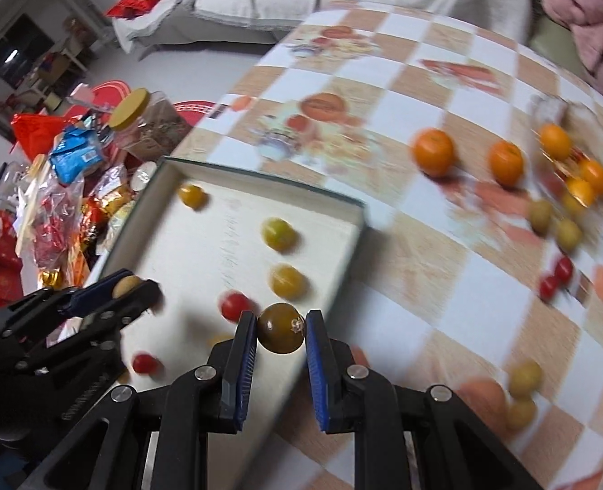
> The spot at pixel column 456, row 321 from the checkered table seen at column 422, row 257, distance, in m? Round it.
About 0.05 meters
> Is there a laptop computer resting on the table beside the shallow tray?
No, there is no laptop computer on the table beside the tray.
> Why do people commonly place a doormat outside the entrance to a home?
A doormat allows people to wipe dirt and moisture from their shoes before entering.
> How far off is the dark olive-green tomato seen at column 281, row 327 from whoever took this picture, in m? Round it.
About 0.11 meters
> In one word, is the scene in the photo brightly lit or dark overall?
Bright.
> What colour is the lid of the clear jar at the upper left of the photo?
The lid of the jar is a golden yellow.
